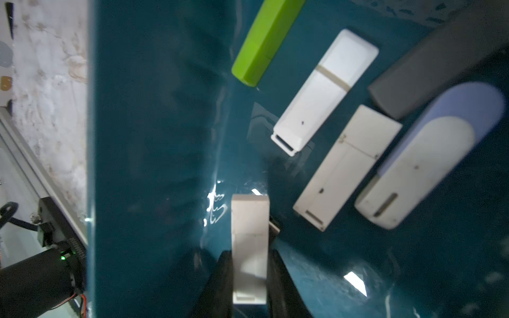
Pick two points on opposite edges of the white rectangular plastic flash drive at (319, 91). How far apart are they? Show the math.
Real size ≈ 1.8 cm
Edge pixels: (305, 81), (337, 104)
Apparent size = √((337 - 305)² + (104 - 81)²) = 39 px
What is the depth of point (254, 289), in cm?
8.6
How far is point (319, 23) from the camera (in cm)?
8.3
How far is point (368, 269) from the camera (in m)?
0.088
